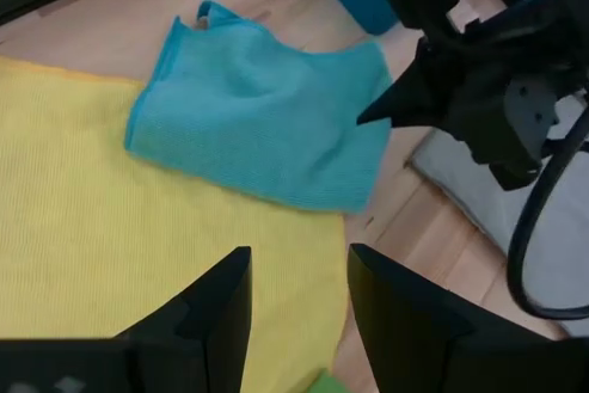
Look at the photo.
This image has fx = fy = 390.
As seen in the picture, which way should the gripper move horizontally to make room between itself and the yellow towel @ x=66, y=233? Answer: right
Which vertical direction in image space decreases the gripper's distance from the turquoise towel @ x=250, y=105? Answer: up
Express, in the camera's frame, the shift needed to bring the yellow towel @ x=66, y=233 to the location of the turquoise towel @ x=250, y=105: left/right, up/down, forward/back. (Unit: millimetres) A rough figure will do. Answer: right: 124, up: 94, forward: 34
